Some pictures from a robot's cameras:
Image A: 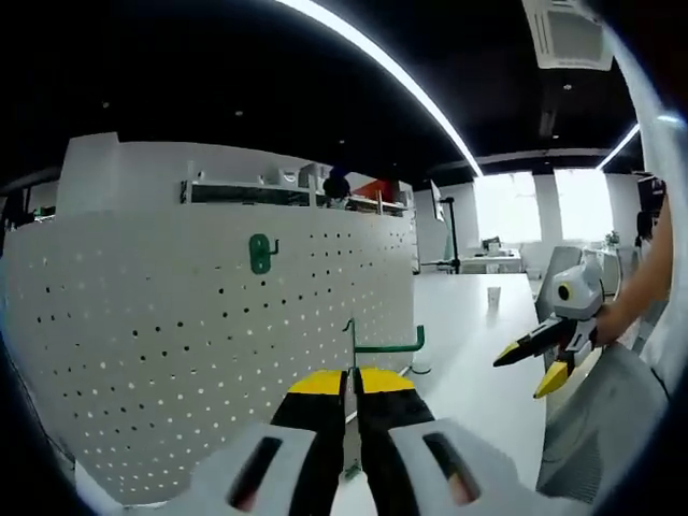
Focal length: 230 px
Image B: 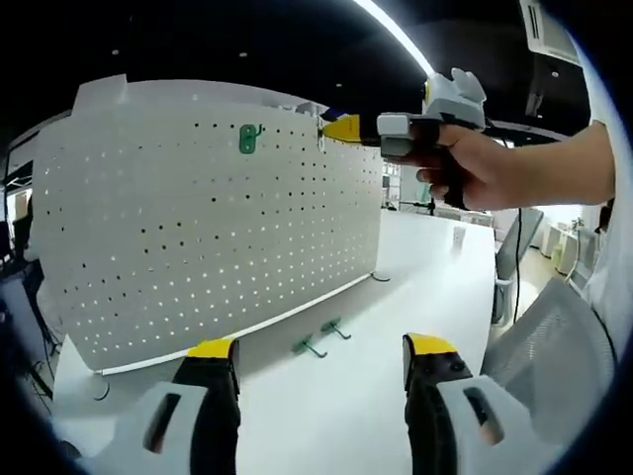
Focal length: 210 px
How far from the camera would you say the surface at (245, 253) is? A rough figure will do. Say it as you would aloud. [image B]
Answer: One foot
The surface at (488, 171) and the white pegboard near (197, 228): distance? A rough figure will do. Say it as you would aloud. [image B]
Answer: One foot
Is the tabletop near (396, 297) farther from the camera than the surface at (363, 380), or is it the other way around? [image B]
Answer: The tabletop near (396, 297)
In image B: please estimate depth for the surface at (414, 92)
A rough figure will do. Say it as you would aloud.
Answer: Nine feet
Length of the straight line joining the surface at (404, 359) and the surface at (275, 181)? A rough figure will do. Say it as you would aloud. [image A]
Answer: Ten feet
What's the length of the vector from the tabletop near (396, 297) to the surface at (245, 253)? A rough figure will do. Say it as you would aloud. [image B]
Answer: One foot
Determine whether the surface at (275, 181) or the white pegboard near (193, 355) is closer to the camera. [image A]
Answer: The white pegboard near (193, 355)
